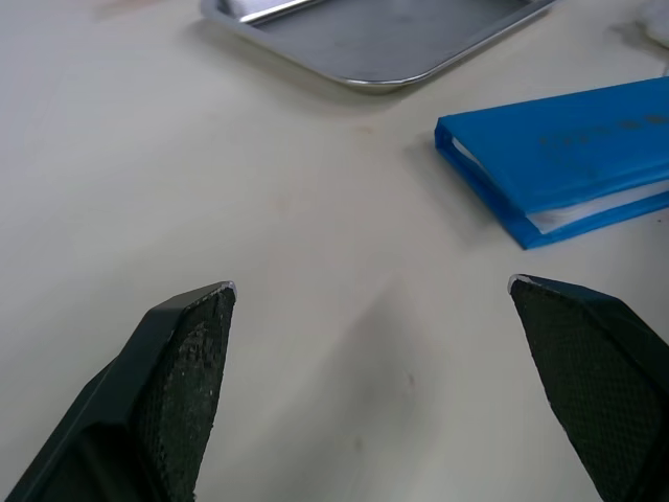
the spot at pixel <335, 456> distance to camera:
0.128 meters
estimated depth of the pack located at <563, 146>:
0.204 meters
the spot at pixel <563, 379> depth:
0.081 meters
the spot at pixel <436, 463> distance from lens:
0.126 meters
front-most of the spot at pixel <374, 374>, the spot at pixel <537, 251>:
the spot at pixel <374, 374>
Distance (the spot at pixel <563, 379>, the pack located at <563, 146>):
0.160 meters
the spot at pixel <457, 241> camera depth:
0.189 meters
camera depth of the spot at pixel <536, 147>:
0.203 meters
